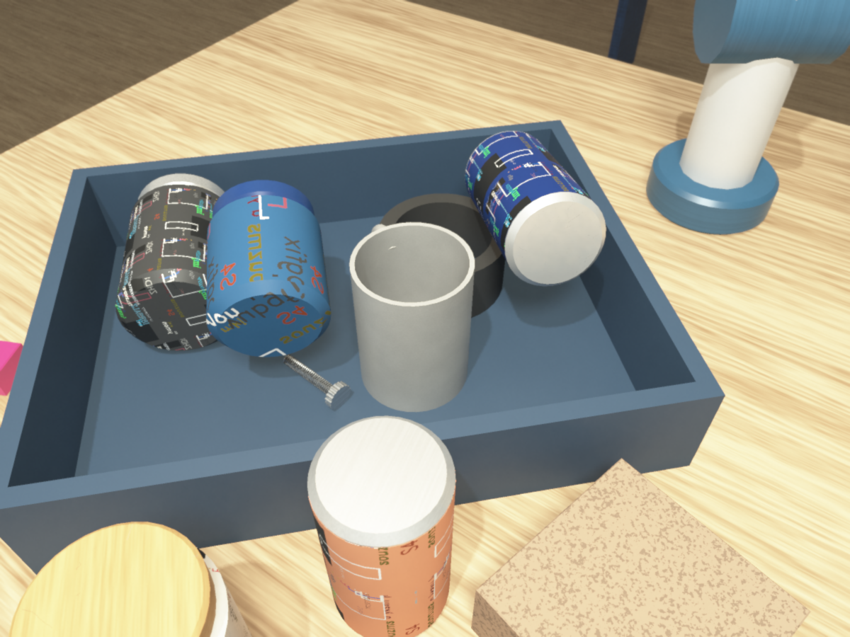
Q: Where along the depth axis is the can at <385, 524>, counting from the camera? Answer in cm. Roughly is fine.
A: 29 cm.
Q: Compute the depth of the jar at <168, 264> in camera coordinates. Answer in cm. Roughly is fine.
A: The jar at <168, 264> sits about 46 cm away.
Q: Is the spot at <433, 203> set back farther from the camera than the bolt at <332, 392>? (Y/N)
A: Y
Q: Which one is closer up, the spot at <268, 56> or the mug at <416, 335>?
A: The mug at <416, 335> is in front.
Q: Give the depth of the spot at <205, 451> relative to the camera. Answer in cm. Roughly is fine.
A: Roughly 45 cm.
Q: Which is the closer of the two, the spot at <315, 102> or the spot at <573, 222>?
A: The spot at <573, 222>, I think.
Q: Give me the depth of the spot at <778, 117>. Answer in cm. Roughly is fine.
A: That's 74 cm.
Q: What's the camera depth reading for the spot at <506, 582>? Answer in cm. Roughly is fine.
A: Estimated at 34 cm.
